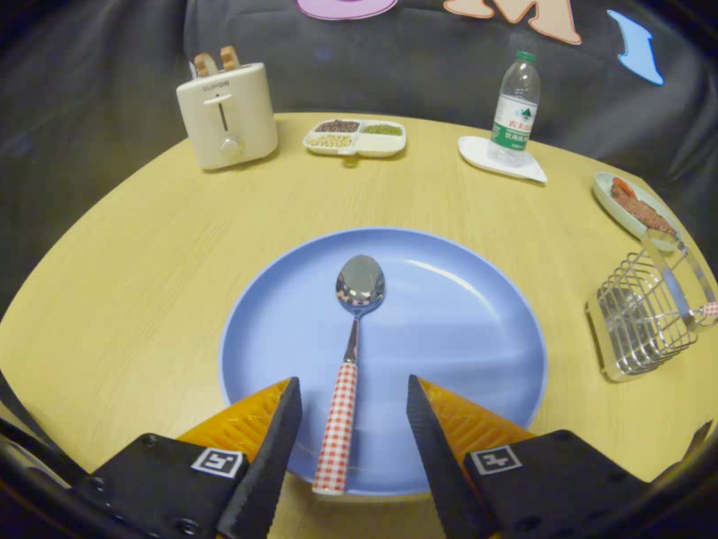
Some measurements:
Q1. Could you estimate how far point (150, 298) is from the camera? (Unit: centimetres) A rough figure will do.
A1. 22 centimetres

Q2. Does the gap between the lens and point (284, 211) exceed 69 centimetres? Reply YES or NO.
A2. NO

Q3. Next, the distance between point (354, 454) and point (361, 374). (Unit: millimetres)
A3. 61 millimetres

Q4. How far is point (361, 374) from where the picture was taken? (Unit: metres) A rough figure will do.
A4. 0.18 metres

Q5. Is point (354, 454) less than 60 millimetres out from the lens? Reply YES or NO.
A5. NO

